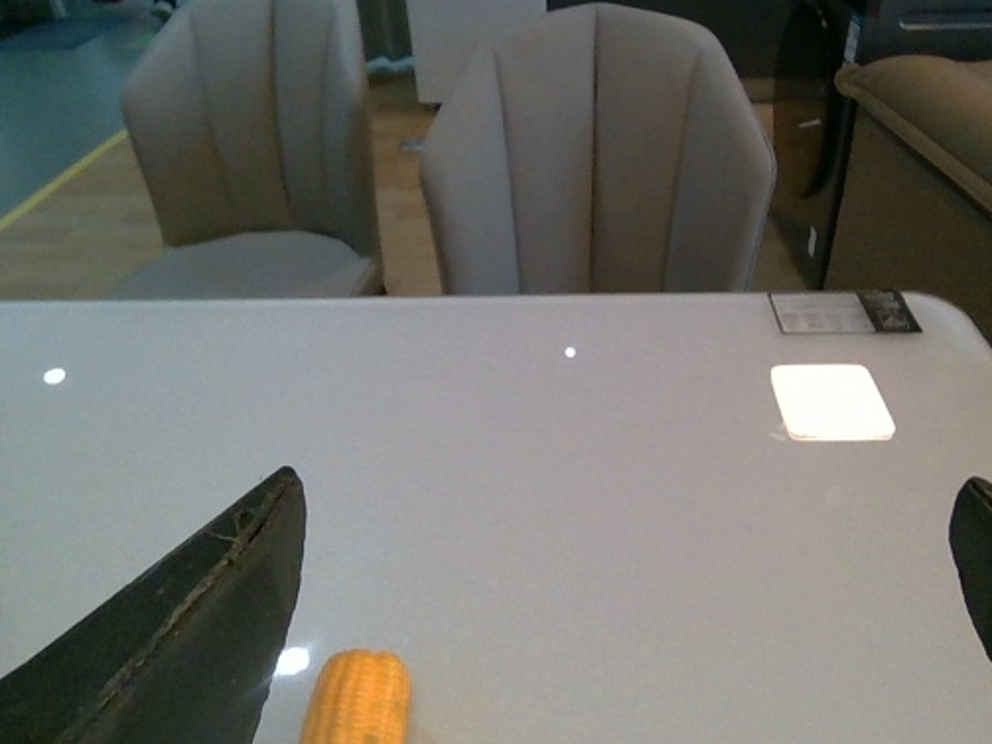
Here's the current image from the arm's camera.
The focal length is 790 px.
[request] Any corn in view? Write 1 for yes and 0 for no.
[reply] 1
